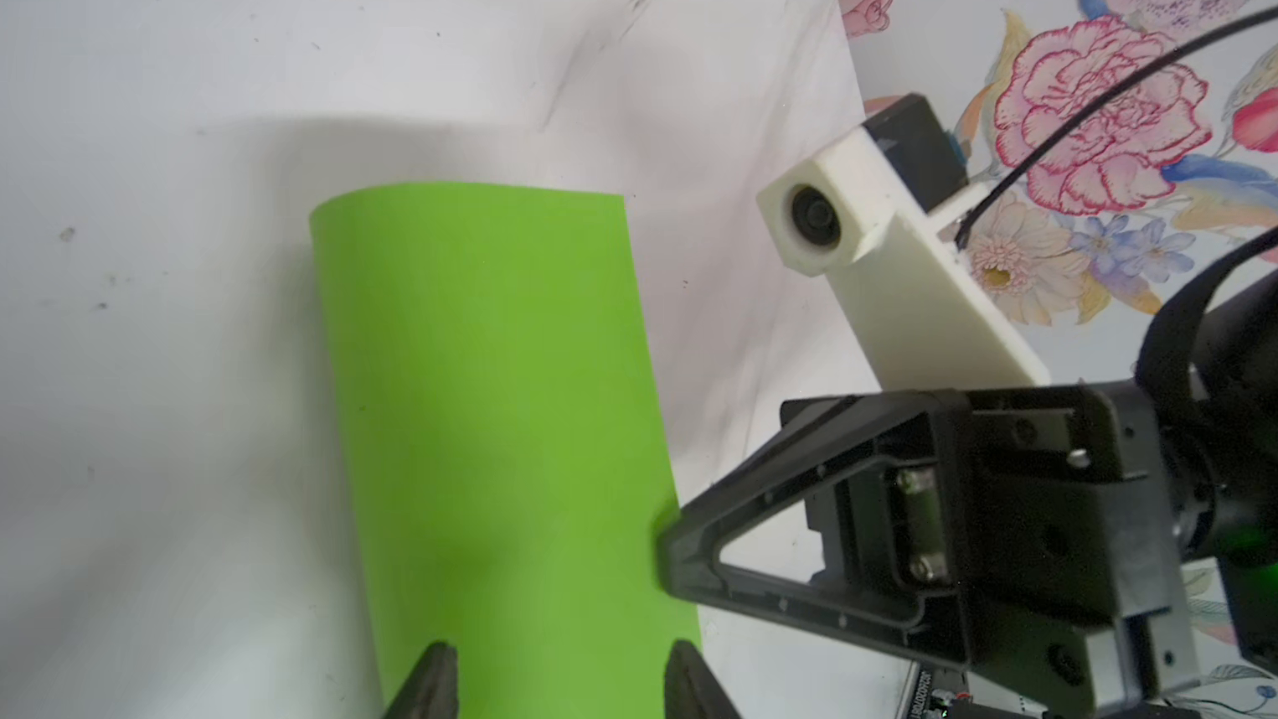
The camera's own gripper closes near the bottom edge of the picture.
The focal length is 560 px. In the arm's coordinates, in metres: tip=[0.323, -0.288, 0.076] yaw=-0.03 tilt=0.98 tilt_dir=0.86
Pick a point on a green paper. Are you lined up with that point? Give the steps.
Green paper: at (478, 284)
Where the gripper would land if lowered straight down: (370, 624)
Gap right in the picture ≈ -0.004 m
Gap up in the picture ≈ 0.071 m
Picture right, in the arm's axes = (cos(yaw), sin(yaw)) = (cos(-0.03), sin(-0.03)) = (1.000, -0.030)
Picture up, in the arm's axes = (-sin(yaw), cos(yaw)) = (0.030, 1.000)
Move = gap right × picture right + gap up × picture up = -0.004 × (1.000, -0.030) + 0.071 × (0.030, 1.000) = (-0.002, 0.071) m
Target = tip + move = (0.323, -0.288) + (-0.002, 0.071) = (0.321, -0.217) m
Length of the move = √((-0.002)² + 0.071²) = 0.071 m
Lined up (within 0.02 m)? 0.071 ≥ 0.02, so no
